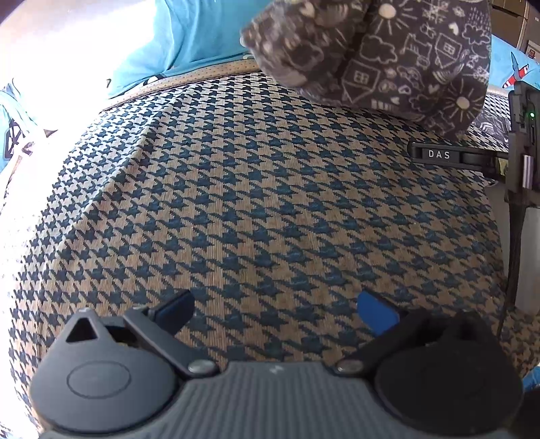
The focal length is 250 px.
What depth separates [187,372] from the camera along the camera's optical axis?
0.190ft

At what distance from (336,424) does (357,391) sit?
0.012 m

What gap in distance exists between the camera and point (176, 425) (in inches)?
1.48

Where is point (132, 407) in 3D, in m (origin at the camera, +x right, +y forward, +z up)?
(-0.032, 0.039, -0.039)

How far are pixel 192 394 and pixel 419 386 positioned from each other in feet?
0.181

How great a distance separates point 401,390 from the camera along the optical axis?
0.151 feet

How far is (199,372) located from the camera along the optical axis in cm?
5.8

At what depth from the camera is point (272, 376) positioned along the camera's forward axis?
0.188ft

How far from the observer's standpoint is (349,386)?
0.170ft

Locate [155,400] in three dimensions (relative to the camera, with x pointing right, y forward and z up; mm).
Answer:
(-28, 44, -38)

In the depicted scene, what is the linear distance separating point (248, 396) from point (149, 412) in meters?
0.024

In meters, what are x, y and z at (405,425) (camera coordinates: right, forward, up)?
(0.027, 0.036, -0.040)

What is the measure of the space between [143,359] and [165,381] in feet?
0.039

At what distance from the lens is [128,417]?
36 mm

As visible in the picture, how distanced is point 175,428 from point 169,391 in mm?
12

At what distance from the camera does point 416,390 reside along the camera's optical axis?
0.147 feet

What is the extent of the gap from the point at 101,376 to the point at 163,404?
21 mm

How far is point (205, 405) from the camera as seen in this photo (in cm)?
4.5
